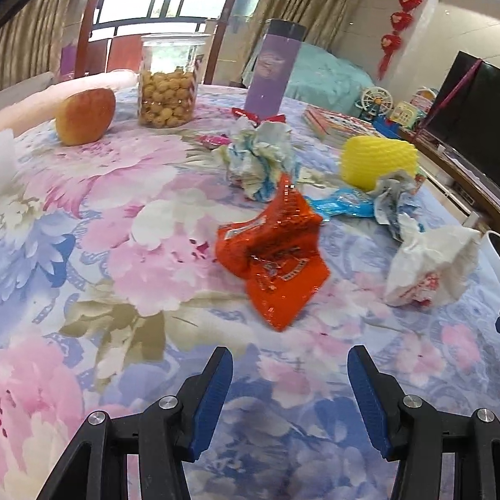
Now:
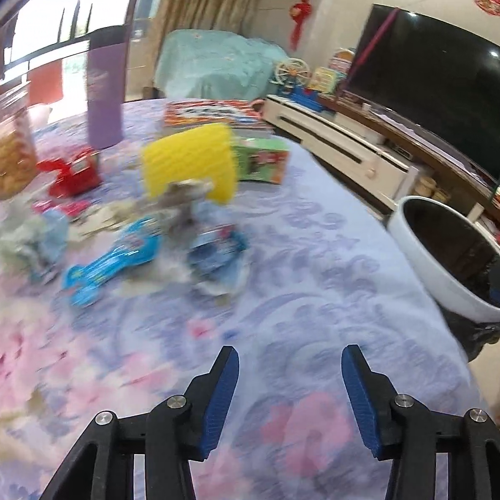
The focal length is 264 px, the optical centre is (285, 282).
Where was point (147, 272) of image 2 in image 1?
[355, 223]
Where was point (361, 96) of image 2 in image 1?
[437, 137]
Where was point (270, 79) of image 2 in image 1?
[355, 103]
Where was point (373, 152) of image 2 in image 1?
[441, 192]
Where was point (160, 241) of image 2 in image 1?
[372, 208]
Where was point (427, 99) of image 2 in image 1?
[495, 152]
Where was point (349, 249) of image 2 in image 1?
hidden
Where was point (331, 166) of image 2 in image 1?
hidden
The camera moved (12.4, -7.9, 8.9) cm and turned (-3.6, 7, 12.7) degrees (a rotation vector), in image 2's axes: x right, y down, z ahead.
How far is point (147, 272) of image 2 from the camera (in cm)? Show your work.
Same point in image 1: (355, 223)
Lens distortion: too large to triangulate
Depth by eye: about 17.3 cm
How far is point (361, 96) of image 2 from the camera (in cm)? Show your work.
Same point in image 1: (437, 137)
Lens distortion: too large to triangulate
Depth by eye: about 113.6 cm
